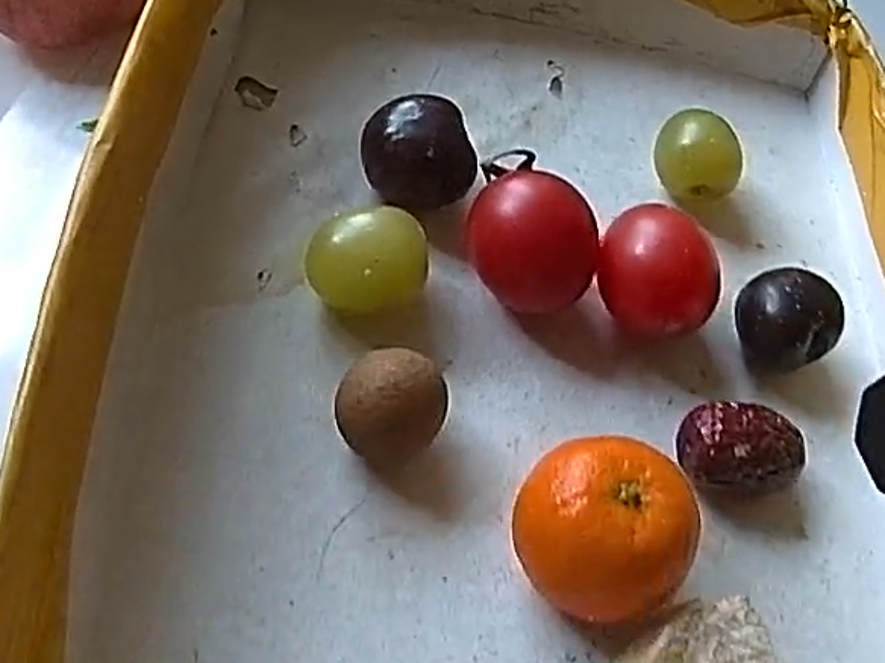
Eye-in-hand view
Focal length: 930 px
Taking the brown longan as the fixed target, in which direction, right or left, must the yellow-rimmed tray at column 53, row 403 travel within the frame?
Right.
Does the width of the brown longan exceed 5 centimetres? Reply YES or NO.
NO.
